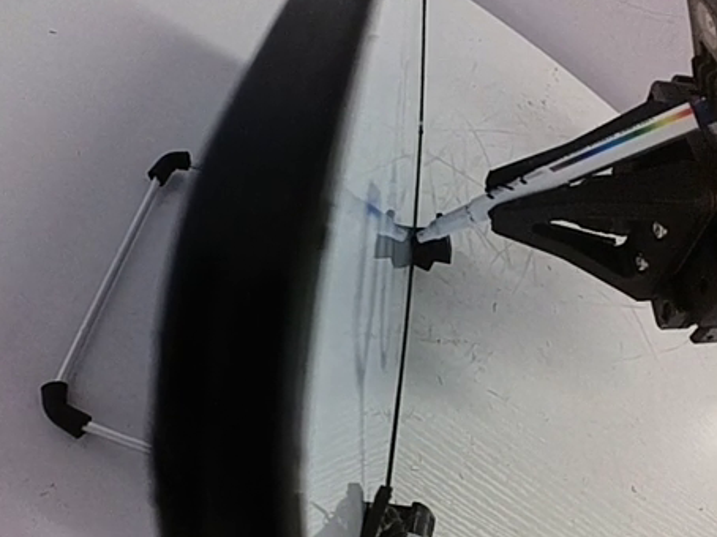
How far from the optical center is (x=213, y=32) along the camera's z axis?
36.5cm

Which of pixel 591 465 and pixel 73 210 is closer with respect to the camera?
pixel 73 210

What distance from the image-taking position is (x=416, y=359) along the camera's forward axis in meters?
0.28

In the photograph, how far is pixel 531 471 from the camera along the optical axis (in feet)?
0.89

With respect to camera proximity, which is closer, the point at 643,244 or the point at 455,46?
the point at 643,244

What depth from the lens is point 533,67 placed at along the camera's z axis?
555mm

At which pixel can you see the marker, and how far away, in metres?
(566, 169), 0.192 metres

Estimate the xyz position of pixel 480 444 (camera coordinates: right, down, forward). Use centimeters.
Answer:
(6.5, 9.3, 26.9)

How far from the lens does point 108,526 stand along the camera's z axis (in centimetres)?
17.9

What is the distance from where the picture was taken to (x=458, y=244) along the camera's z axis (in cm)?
34.3

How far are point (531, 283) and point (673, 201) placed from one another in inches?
7.27

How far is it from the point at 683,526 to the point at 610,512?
0.08 meters

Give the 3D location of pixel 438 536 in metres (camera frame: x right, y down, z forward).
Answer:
(0.038, 0.127, 0.232)

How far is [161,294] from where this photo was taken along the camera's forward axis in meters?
0.24

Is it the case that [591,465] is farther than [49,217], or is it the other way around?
[591,465]

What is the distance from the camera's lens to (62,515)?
0.567ft

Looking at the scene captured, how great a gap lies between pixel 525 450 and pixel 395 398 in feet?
0.27

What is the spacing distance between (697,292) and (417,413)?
0.478ft
